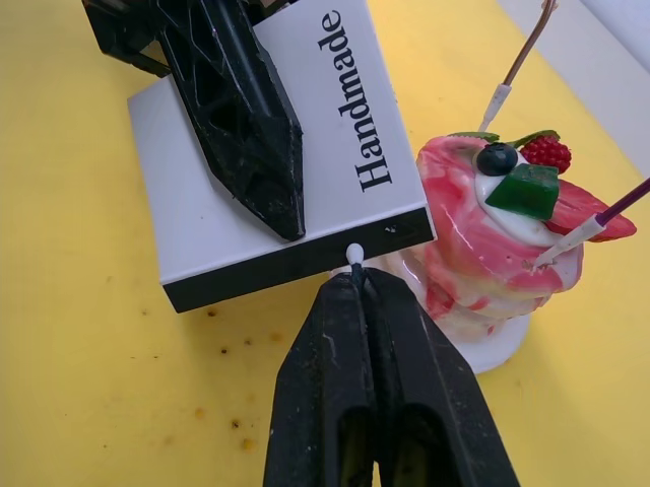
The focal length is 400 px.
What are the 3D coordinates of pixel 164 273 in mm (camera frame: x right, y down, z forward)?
(-51, 10, 124)

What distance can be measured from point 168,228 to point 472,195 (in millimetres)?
112

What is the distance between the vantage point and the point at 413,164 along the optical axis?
0.351 ft

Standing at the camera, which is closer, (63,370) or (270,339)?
(63,370)

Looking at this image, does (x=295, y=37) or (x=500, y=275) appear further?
(x=500, y=275)

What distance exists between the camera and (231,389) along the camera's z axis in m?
0.16

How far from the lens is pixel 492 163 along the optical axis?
0.15 meters

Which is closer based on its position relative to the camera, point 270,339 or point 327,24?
point 327,24

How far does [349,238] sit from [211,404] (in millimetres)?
90

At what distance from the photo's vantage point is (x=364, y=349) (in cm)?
6.7

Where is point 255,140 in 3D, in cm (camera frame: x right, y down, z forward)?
(-1.9, -2.7, 10.7)

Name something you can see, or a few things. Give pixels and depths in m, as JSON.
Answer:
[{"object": "match", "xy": [355, 257], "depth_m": 0.109}]

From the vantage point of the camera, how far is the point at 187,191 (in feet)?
0.41

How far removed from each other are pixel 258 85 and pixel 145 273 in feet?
0.33

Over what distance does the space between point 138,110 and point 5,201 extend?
83mm

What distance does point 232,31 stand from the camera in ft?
0.35

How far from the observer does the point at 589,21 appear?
0.58 meters

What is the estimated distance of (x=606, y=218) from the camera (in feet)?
0.43
